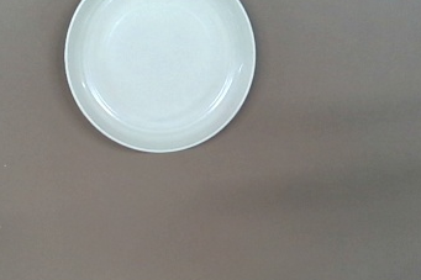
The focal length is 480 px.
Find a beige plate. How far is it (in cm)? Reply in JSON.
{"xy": [159, 54], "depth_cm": 51.1}
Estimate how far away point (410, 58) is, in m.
0.53
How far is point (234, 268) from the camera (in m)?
0.59
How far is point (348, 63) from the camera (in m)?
0.53
